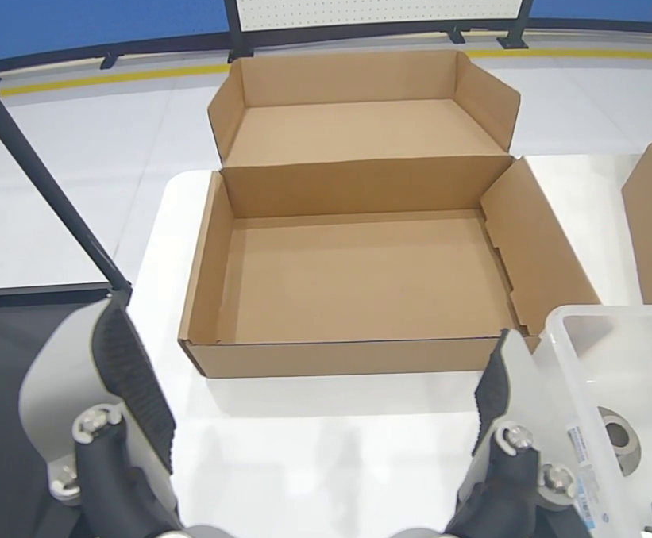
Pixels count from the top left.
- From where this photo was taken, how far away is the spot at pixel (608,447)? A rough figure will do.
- 8 inches.
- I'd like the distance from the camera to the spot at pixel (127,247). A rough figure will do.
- 41 inches.
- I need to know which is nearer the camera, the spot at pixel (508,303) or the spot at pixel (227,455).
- The spot at pixel (227,455).
